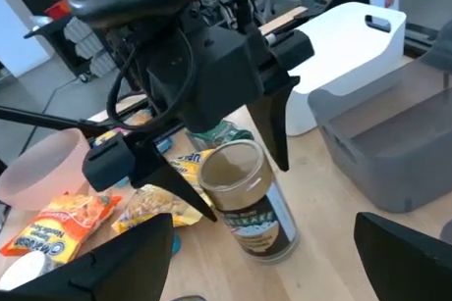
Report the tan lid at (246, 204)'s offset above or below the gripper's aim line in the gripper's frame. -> Down: 5.4 centimeters
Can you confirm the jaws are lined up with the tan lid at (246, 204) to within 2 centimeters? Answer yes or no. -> No
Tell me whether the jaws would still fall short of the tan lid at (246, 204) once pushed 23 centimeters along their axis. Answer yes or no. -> No
